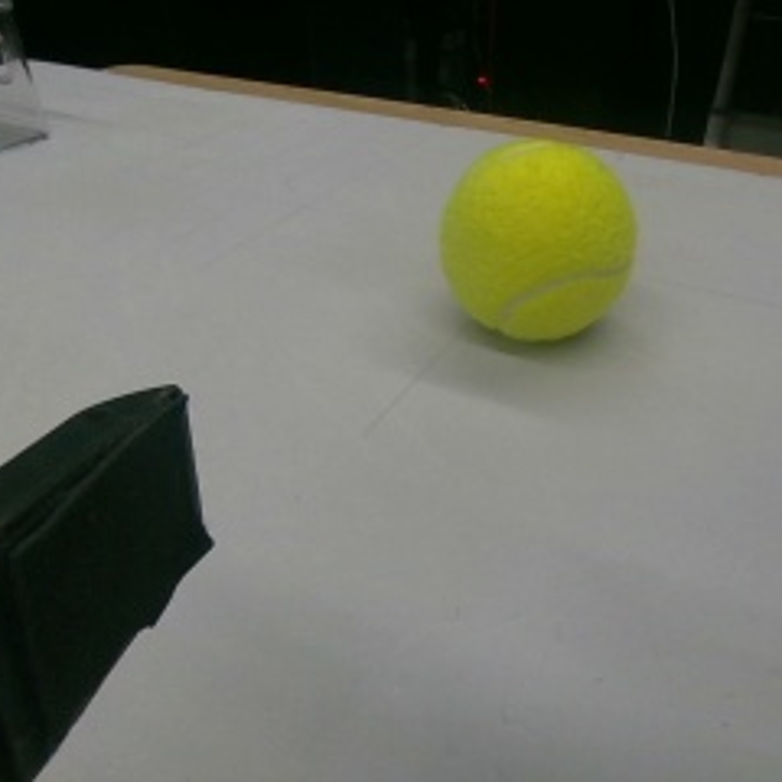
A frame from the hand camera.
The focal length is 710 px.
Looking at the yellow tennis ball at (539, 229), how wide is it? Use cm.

About 6.1 cm across.

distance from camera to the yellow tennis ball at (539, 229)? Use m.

Close to 0.212 m.

